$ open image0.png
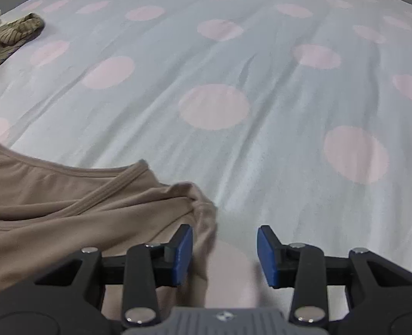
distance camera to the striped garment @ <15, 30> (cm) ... 39.5
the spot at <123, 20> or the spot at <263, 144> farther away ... spot at <123, 20>
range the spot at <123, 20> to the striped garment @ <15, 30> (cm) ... 20.8
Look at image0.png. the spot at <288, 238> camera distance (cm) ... 19.0
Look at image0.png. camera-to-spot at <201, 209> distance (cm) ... 18.3
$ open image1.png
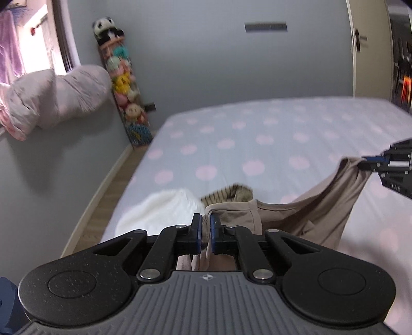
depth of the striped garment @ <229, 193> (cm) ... 47.1
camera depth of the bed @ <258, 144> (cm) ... 67.9
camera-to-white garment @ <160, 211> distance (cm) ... 41.8
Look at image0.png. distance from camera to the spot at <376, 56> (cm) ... 35.9
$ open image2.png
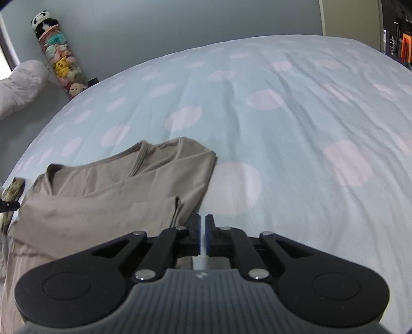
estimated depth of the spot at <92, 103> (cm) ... 55.2
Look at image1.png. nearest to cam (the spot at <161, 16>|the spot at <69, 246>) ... spot at <69, 246>
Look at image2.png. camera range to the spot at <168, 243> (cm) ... 7.8
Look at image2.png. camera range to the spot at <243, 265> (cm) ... 6.1
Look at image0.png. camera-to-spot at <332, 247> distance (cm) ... 18.4
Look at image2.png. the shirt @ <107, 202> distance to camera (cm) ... 21.9
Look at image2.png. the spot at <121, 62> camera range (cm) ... 137.5
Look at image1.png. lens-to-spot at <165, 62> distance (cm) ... 151.0
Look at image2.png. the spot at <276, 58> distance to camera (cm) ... 40.6
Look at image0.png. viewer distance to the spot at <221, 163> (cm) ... 23.3
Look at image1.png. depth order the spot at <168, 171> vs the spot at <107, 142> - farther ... spot at <107, 142>
